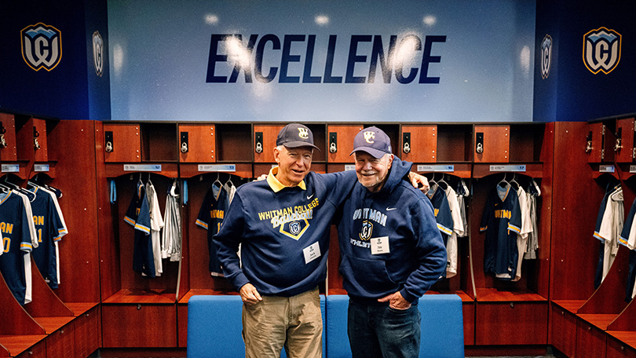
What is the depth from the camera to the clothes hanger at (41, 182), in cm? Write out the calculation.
Edge pixels: (29, 179), (62, 196)
Physical size parallel to the image plane ≈ 32.9 cm
Apparent size = √((62 - 29)² + (196 - 179)²) = 37 px
Focal length ≈ 380 px
Depth = focal length × physical size / apparent size = 380 × 32.9 / 37 = 337.9 cm
